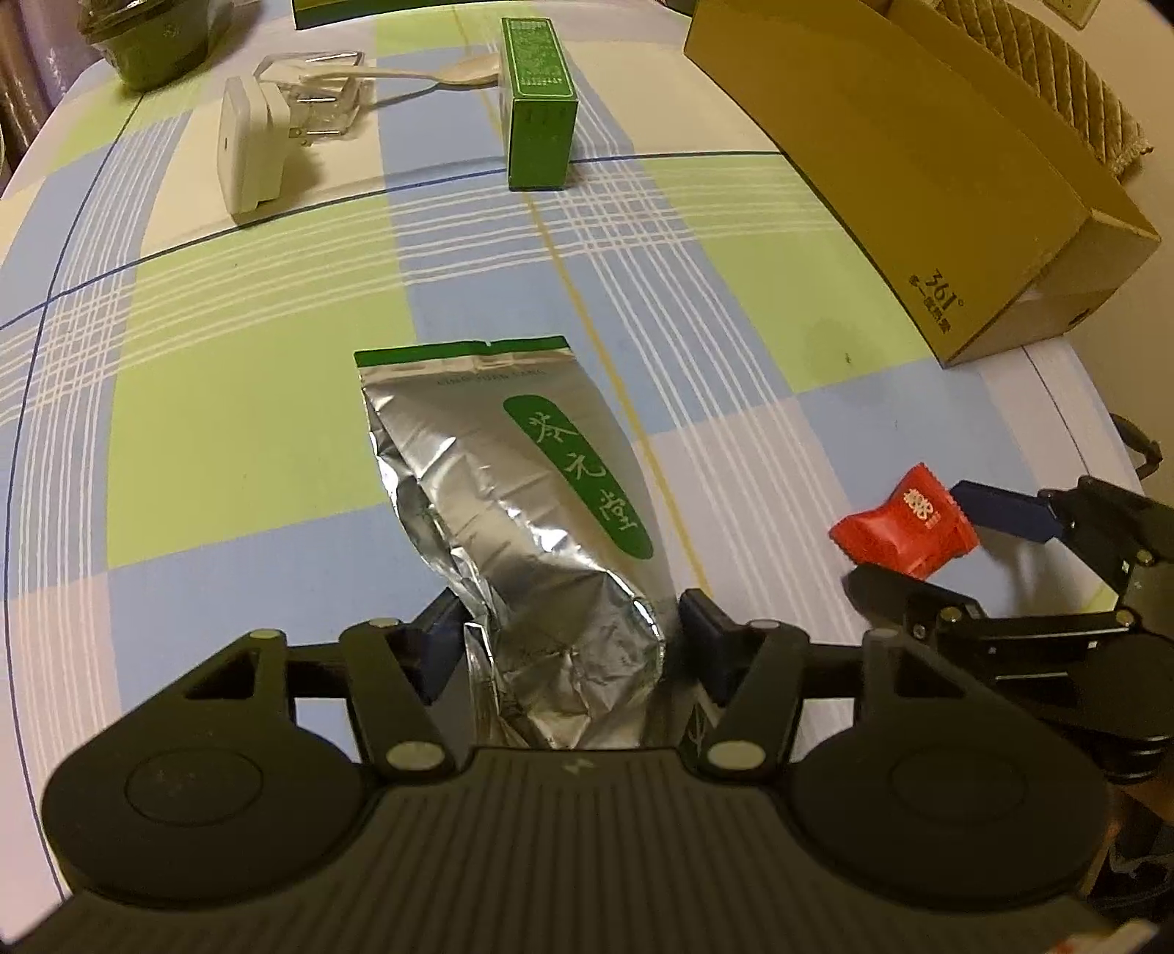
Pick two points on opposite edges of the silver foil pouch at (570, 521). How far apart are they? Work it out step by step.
Actual span: about 6.0 cm
Edges: (438, 572), (647, 493)
Apparent span = sqrt((647 - 438)^2 + (572 - 493)^2) = 223 px
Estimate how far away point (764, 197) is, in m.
0.285
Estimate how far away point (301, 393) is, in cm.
19.4
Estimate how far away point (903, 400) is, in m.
0.236
